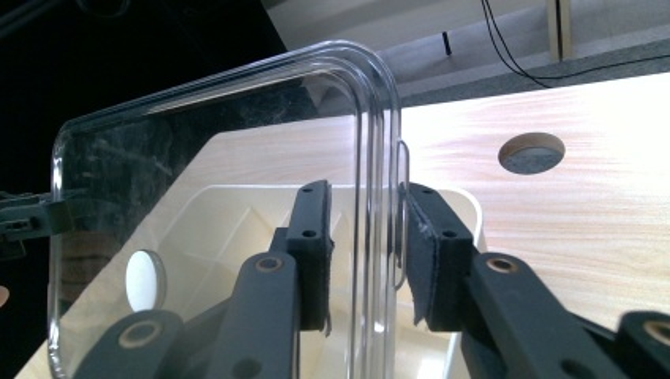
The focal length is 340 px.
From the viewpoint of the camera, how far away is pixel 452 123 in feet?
1.178

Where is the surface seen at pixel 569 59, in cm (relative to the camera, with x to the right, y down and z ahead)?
(85.2, -47.1, 123.4)

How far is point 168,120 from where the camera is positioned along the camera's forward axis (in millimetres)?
218

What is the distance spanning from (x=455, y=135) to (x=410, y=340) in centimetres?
20.6

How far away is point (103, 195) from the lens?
265mm

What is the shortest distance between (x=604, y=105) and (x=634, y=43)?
1245 millimetres

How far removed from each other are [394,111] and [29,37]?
4.725 feet

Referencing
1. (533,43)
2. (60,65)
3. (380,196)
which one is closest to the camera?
(380,196)

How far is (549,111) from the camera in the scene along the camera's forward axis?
309 mm

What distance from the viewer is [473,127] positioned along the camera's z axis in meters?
0.342

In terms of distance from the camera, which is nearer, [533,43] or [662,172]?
[662,172]

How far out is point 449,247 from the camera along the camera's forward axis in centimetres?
7.5

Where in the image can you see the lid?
(239, 180)

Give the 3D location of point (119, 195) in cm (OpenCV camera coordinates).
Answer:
(-16.3, 0.5, 25.9)

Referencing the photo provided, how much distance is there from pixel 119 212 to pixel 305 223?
238 millimetres

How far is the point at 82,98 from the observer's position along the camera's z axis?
1145 millimetres

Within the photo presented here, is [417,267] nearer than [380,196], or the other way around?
[417,267]

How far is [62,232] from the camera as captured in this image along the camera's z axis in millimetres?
256
